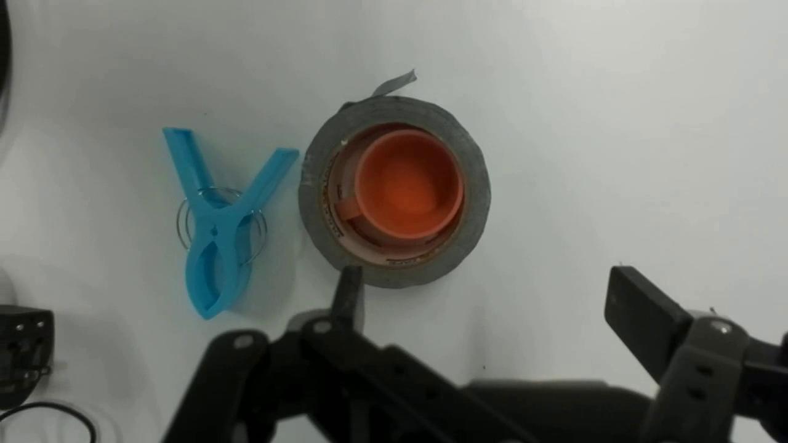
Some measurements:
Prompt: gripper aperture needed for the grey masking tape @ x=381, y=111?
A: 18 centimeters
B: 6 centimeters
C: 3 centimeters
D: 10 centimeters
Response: D: 10 centimeters

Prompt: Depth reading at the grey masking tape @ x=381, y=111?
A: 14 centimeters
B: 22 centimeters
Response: B: 22 centimeters

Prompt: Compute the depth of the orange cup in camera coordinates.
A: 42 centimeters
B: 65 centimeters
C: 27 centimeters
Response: C: 27 centimeters

